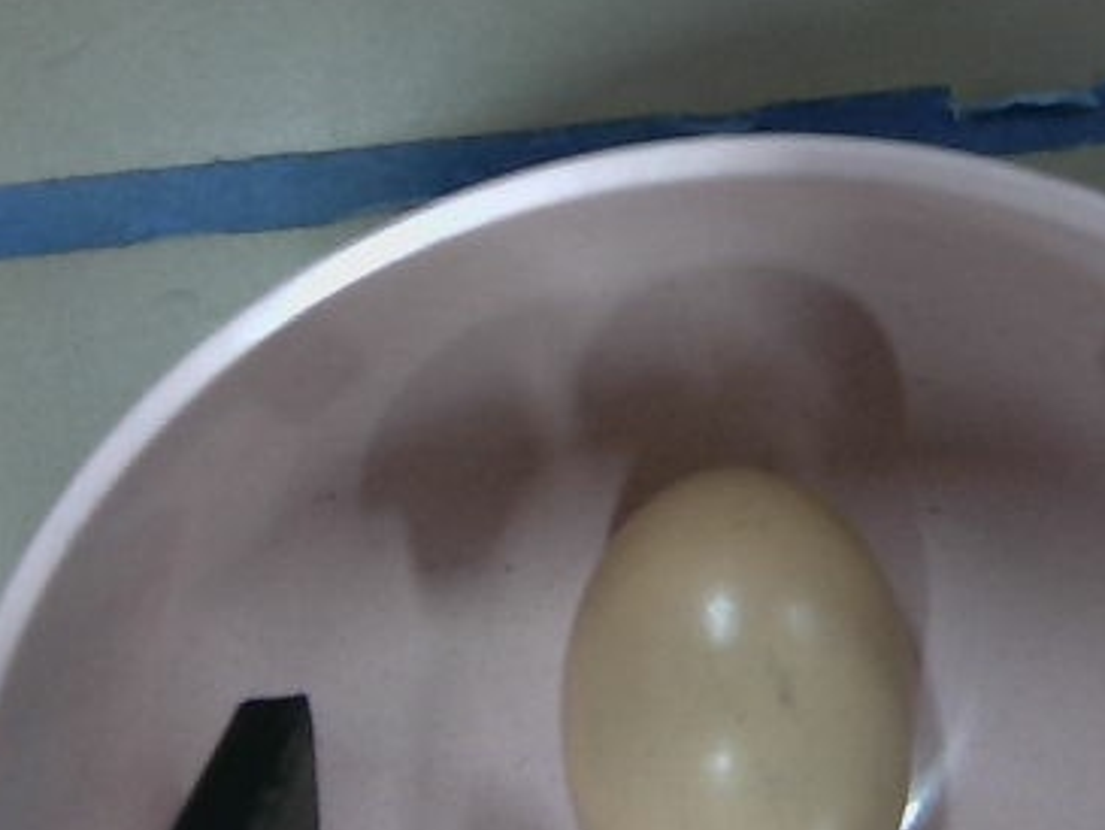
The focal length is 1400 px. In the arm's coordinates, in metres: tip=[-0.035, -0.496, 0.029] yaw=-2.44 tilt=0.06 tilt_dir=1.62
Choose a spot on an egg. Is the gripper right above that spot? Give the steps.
Egg: at (740, 677)
Going straight down, the gripper lands at: (719, 731)
Error right in the picture ≈ 0.002 m
Error up in the picture ≈ 0.007 m
Picture right, in the arm's axes = (cos(yaw), sin(yaw)) = (cos(-2.44), sin(-2.44)) = (-0.764, -0.645)
Picture up, in the arm's axes = (-sin(yaw), cos(yaw)) = (0.645, -0.764)
Move = error right × picture right + error up × picture up = 0.002 × (-0.764, -0.645) + 0.007 × (0.645, -0.764) = (0.003, -0.007) m
Target = tip + move = (-0.035, -0.496) + (0.003, -0.007) = (-0.032, -0.503) m
Length of the move = √(0.003² + (-0.007)²) = 0.008 m
Lined up (within 0.02 m)? 0.008 < 0.02, so yes
